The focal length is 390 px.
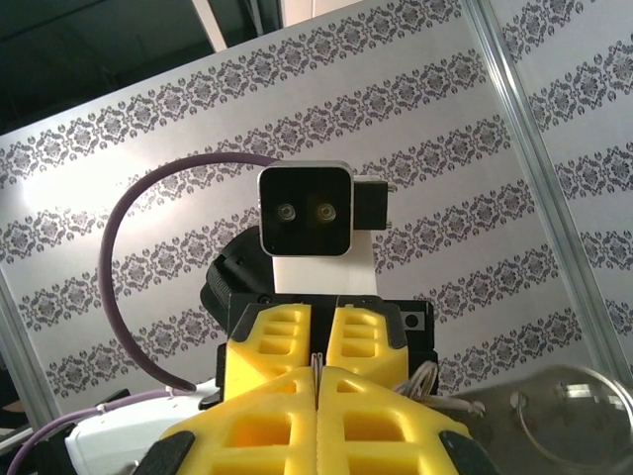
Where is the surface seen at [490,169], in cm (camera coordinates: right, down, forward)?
(33.7, -14.0, 75.2)

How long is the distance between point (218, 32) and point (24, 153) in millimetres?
2522

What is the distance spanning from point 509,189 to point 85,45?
3494mm

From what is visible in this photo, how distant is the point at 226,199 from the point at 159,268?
0.179m

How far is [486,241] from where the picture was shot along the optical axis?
2.474 feet

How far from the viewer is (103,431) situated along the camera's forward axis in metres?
0.338

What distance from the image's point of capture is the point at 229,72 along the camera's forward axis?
0.723 metres

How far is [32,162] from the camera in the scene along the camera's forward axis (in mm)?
712

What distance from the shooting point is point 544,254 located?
759mm

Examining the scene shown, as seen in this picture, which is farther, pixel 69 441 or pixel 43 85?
pixel 43 85

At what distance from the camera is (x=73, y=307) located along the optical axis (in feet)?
2.363

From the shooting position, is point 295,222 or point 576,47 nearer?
point 295,222

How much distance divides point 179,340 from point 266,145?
0.401m

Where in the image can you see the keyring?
[316,364]

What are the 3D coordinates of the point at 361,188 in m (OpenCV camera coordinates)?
(0.020, -0.024, 0.178)

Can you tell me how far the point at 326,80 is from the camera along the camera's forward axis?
28.87 inches

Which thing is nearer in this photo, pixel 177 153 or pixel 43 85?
pixel 177 153

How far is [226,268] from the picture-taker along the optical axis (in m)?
0.262
